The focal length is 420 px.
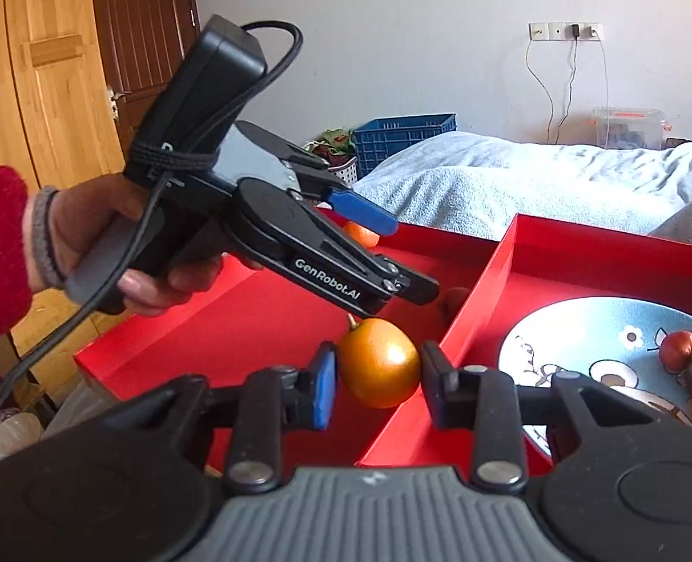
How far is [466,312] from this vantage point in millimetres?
258

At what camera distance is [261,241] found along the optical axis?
18.1 centimetres

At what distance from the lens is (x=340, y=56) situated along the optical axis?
2.047 meters

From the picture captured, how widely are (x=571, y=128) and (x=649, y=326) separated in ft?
5.985

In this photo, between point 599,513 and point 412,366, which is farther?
point 412,366

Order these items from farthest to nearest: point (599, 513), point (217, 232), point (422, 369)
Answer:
point (217, 232) → point (422, 369) → point (599, 513)

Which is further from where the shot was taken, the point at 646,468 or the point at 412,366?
the point at 412,366

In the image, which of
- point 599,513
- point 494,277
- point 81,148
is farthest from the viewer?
point 81,148

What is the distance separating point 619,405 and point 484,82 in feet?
6.852

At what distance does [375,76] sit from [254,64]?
2124mm

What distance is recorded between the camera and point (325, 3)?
1.912 m

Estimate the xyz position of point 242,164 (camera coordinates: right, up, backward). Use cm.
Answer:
(-5.3, 5.8, -20.4)

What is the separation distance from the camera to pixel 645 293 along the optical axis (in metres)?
0.331

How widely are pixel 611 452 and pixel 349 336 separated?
0.091 metres

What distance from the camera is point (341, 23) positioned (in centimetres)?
194.4

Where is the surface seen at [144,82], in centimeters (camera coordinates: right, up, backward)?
(-113.6, 106.1, -195.8)

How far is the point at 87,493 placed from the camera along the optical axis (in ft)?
0.159

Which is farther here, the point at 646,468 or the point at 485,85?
the point at 485,85

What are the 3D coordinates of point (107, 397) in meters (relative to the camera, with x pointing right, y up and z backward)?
(-0.170, -0.086, -0.260)

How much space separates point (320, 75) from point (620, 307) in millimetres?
2216

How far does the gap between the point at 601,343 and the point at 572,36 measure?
1875 mm

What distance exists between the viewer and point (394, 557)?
0.044 metres

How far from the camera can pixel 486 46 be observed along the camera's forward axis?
1.718 m
